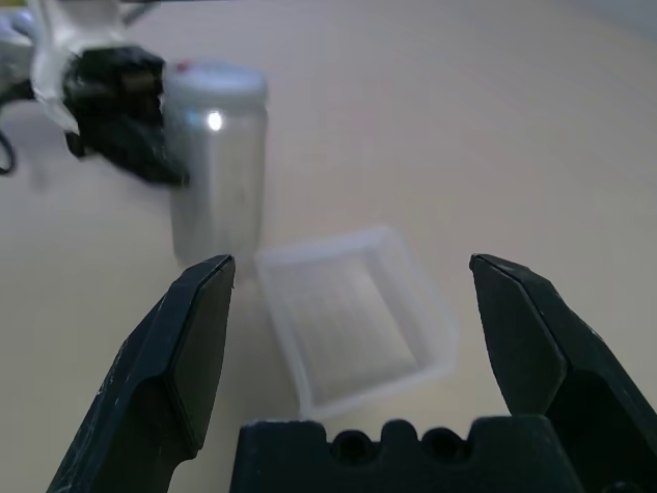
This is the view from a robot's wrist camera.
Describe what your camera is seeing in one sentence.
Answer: My open black gripper jaws point at a shallow translucent tray on a pale surface, while another robotic gripper is at a silver cylindrical container beside it.
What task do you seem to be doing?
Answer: Possibly handling a container and a tray with two grippers.
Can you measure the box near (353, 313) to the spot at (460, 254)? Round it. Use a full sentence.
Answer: The 3D distance between the box near (353, 313) and the spot at (460, 254) comes to 12 centimeters.
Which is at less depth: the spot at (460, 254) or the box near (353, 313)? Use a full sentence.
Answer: When the spot at (460, 254) and the box near (353, 313) are compared by distance to the camera, the closer is the box near (353, 313).
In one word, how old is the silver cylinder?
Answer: Unknown
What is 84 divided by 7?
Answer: 84 divided by 7 is 12.
